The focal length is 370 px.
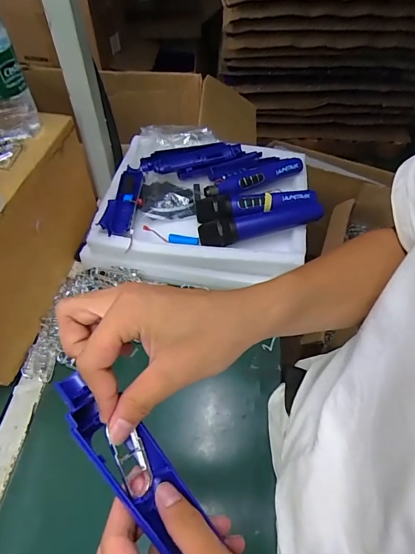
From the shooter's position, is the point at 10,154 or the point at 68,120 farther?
the point at 68,120

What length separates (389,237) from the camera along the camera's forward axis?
352mm

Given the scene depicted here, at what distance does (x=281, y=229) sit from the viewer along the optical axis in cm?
59.7

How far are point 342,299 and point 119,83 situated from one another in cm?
121.6

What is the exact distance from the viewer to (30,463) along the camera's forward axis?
475mm

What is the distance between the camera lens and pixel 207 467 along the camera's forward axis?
0.48 meters

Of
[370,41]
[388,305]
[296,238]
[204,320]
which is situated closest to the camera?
[204,320]

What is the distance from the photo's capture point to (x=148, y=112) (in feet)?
4.66

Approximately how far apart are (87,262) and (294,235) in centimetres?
36.3

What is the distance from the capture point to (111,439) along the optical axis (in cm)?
22.3

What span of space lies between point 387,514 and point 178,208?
20.02 inches

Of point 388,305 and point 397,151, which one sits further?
point 397,151

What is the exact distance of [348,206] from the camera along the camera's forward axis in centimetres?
104.8

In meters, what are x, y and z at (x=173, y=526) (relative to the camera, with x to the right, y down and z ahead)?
(-0.019, 0.144, 0.211)

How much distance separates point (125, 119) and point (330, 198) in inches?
34.10

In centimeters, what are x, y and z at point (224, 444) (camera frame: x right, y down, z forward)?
(2.3, 22.6, 49.4)

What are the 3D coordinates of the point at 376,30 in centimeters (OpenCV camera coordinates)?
(77.9, -113.6, 168.5)

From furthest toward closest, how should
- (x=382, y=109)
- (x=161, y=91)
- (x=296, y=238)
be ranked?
1. (x=382, y=109)
2. (x=161, y=91)
3. (x=296, y=238)

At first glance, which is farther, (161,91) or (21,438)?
(161,91)

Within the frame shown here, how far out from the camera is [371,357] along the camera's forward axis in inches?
11.62

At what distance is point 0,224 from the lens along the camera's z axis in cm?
46.3

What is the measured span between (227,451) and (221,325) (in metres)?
0.33

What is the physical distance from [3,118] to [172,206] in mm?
289
